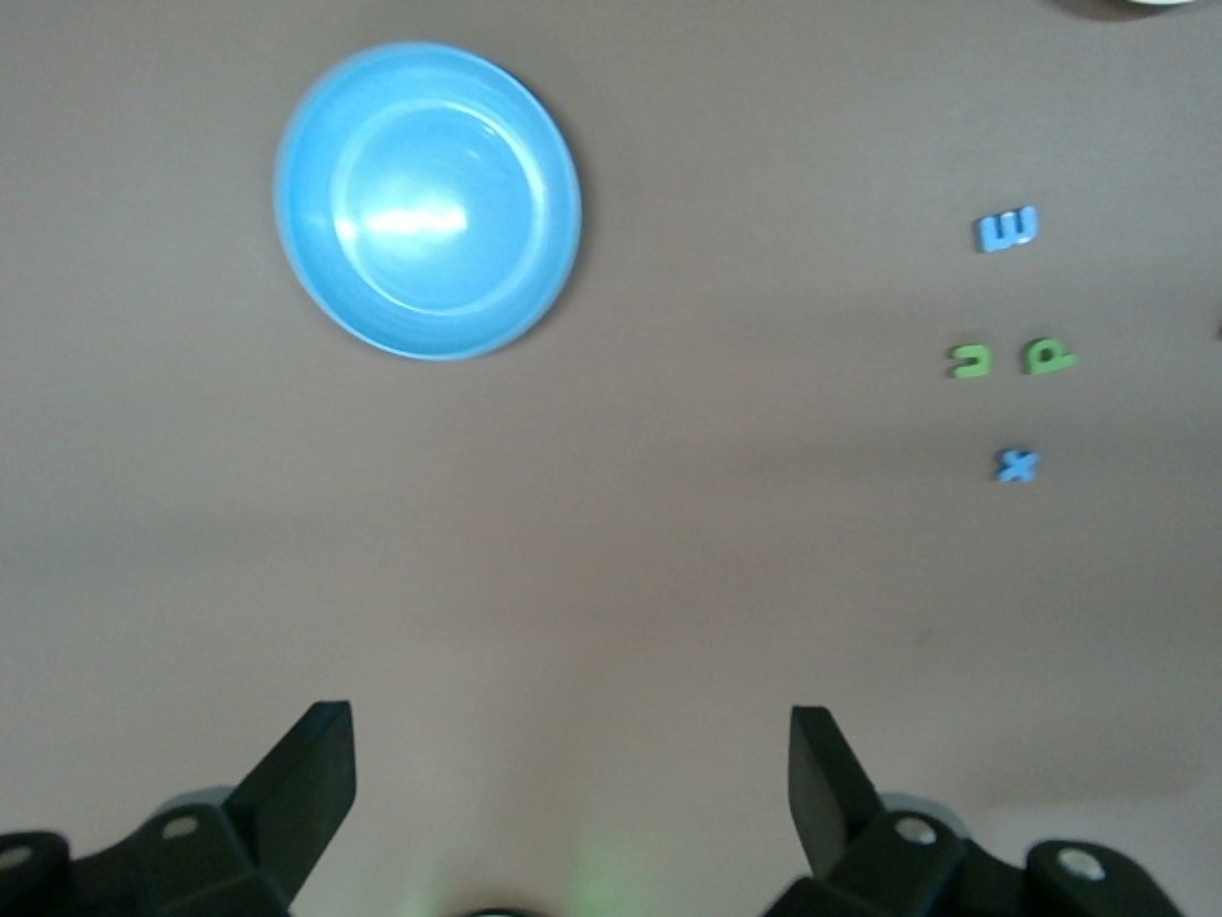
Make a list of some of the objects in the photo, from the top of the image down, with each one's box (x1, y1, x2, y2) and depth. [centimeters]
1. blue plate: [275, 44, 580, 359]; 50.8 cm
2. blue letter: [976, 206, 1039, 252]; 51.6 cm
3. green letter: [1023, 338, 1077, 374]; 54.3 cm
4. green letter: [949, 344, 993, 378]; 54.3 cm

